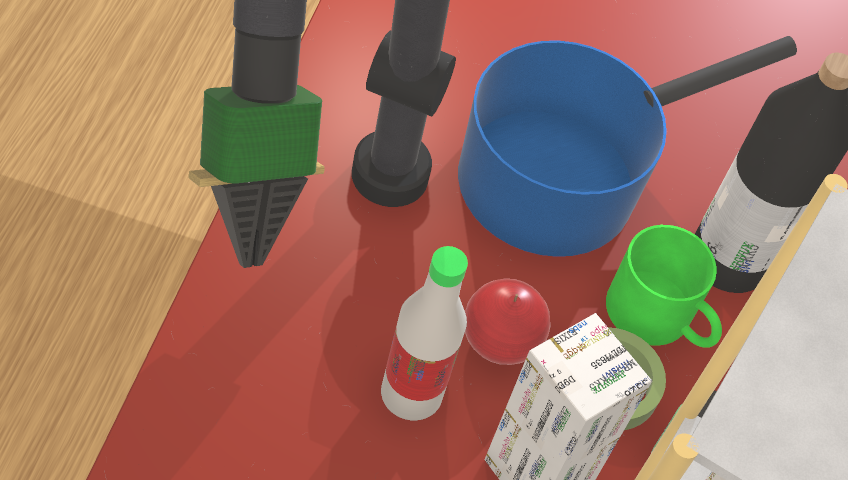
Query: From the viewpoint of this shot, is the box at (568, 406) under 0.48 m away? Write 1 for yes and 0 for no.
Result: 0
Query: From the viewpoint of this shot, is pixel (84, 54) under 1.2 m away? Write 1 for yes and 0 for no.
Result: 0
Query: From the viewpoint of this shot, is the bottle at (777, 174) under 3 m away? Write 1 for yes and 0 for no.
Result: 1
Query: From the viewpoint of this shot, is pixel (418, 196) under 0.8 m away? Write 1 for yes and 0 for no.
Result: 0
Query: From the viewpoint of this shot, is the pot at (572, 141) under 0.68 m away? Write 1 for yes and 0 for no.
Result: 0
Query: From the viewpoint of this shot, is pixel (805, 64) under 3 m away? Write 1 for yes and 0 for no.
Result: 1
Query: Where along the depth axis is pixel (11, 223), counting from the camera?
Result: Roughly 2.51 m.
